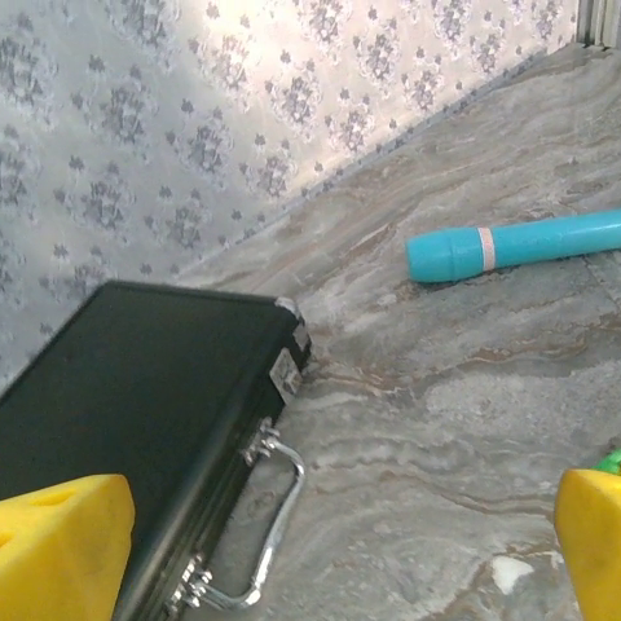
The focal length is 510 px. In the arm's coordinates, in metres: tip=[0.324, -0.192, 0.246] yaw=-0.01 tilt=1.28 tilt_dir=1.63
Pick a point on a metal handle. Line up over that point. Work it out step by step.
Metal handle: at (252, 531)
Where the gripper would land: below the image
Gap right in the image ≈ -0.110 m
Gap up in the image ≈ 0.100 m
Image right, in the arm's axes = (cos(yaw), sin(yaw)) = (cos(-0.01), sin(-0.01)) = (1.000, -0.010)
Image up, in the arm's axes = (-sin(yaw), cos(yaw)) = (0.010, 1.000)
Move = gap right * image right + gap up * image up = -0.110 * (1.000, -0.010) + 0.100 * (0.010, 1.000) = (-0.109, 0.101) m
Target = tip + move = (0.324, -0.192) + (-0.109, 0.101) = (0.215, -0.091) m
Distance to move = sqrt((-0.109)^2 + 0.101^2) = 0.149 m
Lined up before moving (within 0.02 m)? 0.149 >= 0.02, so no
